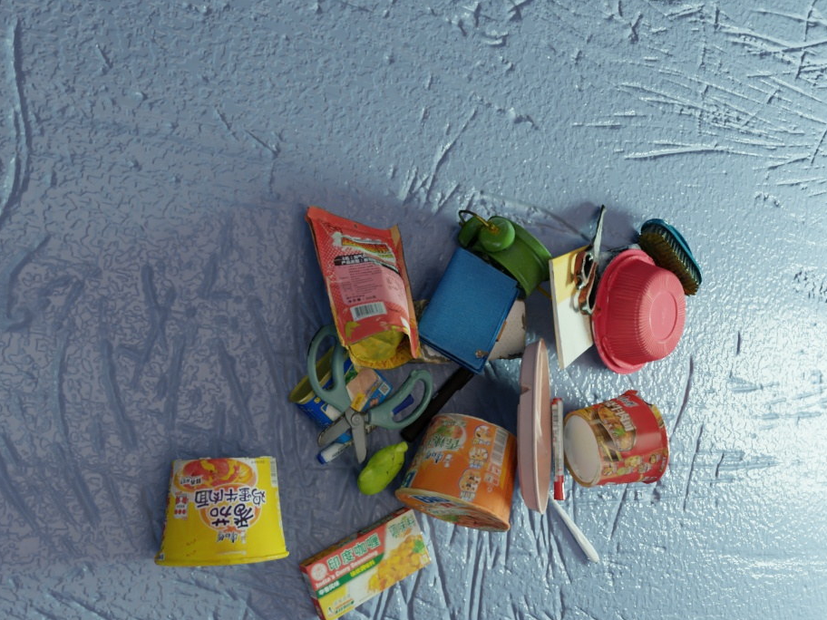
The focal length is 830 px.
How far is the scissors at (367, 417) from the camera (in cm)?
99.1
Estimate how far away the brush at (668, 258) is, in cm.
132.1
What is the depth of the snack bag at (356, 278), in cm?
99.1
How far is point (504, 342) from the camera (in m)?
1.078
